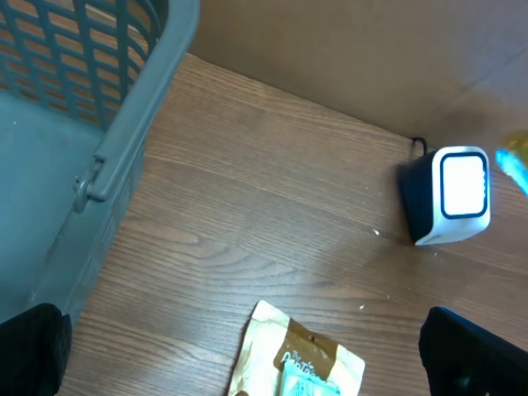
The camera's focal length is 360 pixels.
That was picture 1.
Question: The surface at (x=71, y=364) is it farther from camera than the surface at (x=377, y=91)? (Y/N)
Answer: N.

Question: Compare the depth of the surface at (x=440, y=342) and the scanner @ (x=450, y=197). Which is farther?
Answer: The scanner @ (x=450, y=197).

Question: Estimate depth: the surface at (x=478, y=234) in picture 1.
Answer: 0.563m.

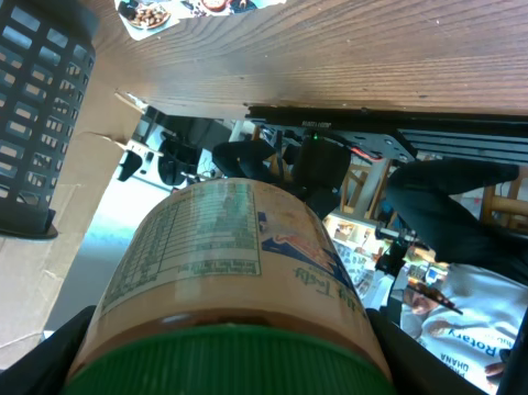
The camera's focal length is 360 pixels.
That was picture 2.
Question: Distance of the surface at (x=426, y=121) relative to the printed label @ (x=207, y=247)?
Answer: 0.336m.

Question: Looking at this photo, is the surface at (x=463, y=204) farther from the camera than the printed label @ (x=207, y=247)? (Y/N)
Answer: Y.

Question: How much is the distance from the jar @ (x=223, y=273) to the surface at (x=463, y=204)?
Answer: 1.525m.

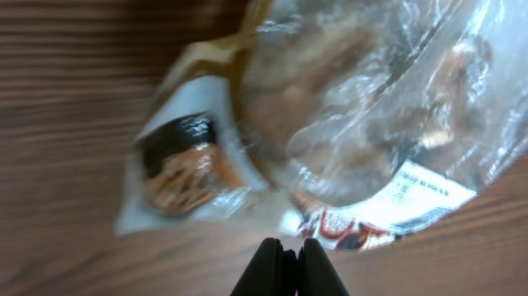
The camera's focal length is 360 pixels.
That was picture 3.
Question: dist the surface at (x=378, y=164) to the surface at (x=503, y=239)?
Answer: 0.175m.

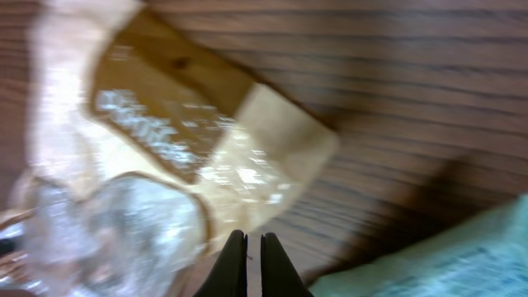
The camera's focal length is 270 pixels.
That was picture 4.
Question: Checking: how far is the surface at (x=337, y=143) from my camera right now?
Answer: 0.126m.

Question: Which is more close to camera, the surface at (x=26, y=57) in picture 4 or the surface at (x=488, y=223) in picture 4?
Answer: The surface at (x=488, y=223) in picture 4.

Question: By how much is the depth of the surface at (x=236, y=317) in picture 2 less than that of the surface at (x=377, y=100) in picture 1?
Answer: 0.466m.

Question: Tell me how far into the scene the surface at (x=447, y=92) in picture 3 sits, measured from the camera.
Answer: 0.097m.

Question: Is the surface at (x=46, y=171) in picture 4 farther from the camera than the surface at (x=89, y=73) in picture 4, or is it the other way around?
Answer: The surface at (x=46, y=171) in picture 4.

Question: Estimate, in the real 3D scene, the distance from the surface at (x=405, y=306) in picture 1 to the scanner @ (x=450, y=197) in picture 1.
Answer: 0.156m.

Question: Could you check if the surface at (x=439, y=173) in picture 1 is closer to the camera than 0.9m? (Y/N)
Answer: Y.

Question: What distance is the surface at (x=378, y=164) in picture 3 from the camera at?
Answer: 0.106m.

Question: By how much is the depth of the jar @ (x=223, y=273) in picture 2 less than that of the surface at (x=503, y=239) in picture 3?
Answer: 0.149m.

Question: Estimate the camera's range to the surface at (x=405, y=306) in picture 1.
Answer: 0.495m.

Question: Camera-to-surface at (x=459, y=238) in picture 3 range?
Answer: 0.214m.

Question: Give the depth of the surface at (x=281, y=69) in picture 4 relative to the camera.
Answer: 0.122m.

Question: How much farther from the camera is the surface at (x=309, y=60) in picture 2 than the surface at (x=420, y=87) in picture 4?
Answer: 0.227m.

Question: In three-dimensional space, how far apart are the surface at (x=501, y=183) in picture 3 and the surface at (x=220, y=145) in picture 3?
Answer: 0.162m.

